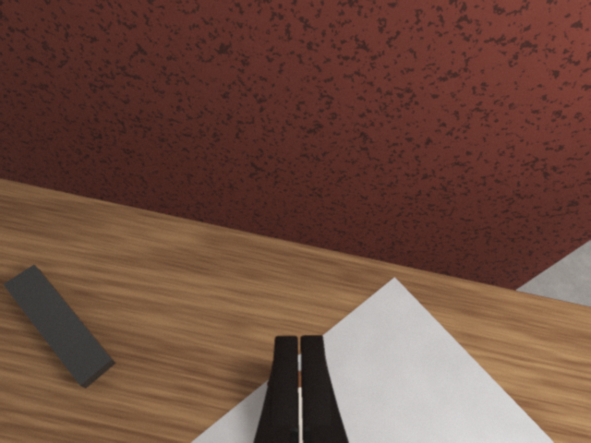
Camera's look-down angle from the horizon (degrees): 57 deg
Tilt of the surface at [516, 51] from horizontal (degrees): 90 deg
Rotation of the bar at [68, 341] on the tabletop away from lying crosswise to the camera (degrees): 43 deg
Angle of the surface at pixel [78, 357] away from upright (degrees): 90 deg
